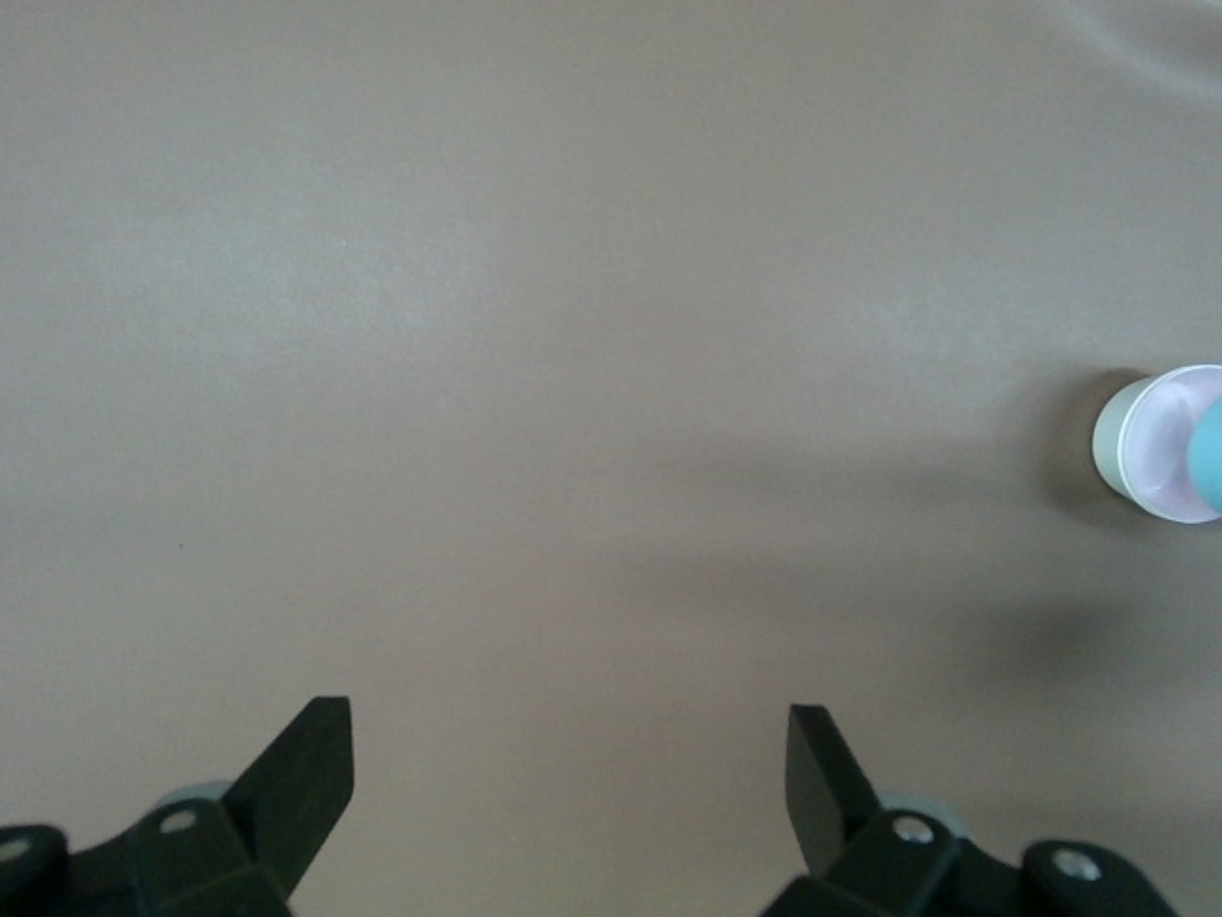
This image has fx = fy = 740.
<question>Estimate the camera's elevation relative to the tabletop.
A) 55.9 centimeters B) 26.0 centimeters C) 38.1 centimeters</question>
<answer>A)</answer>
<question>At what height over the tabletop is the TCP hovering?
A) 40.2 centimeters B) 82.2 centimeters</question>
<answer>A)</answer>
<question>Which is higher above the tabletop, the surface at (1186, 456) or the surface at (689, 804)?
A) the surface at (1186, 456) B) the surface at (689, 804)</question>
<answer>A)</answer>
